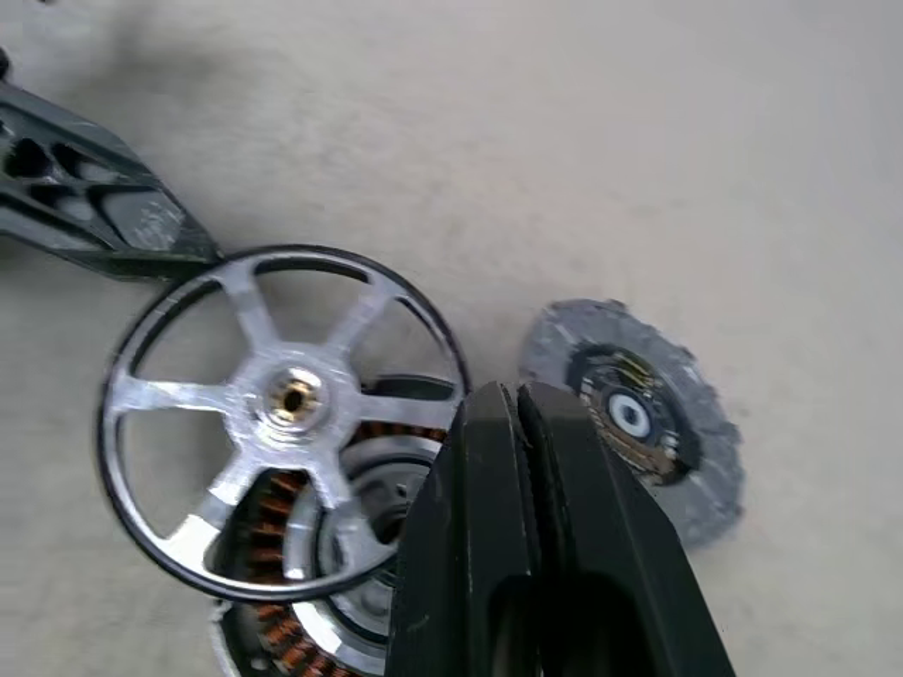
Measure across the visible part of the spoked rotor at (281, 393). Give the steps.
True size: about 7.9 cm
Opposite edges: (195, 586), (344, 253)
Apparent size = sqrt((344 - 195)^2 + (586 - 253)^2) = 365 px
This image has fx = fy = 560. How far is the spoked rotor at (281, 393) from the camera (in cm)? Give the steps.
Depth = focal length * true size / apparent size = 560 * 7.9 / 365 = 12.1 cm
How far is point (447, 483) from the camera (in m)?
0.070
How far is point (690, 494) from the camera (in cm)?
15.5
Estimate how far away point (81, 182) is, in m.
0.119
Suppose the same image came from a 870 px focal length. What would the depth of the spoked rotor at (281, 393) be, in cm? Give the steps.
Depth = focal length * true size / apparent size = 870 * 7.9 / 365 = 18.8 cm
